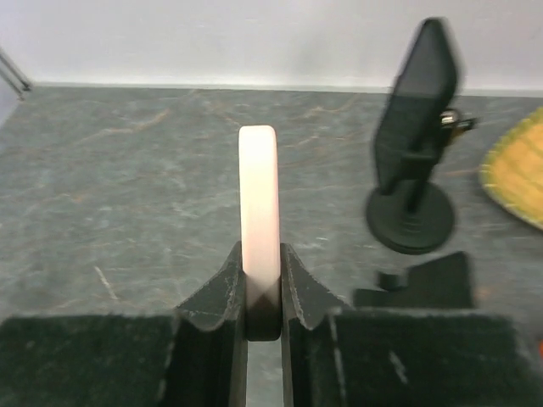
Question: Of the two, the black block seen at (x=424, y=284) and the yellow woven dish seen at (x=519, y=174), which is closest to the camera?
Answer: black block

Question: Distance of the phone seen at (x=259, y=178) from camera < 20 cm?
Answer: Yes.

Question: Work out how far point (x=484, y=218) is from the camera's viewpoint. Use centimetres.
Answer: 41.8

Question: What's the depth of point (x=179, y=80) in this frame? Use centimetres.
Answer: 64.9

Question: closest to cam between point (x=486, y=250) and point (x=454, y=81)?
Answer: point (x=454, y=81)

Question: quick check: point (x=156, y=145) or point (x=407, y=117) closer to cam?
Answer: point (x=407, y=117)

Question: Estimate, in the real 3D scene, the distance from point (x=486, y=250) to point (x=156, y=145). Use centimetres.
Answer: 50.7

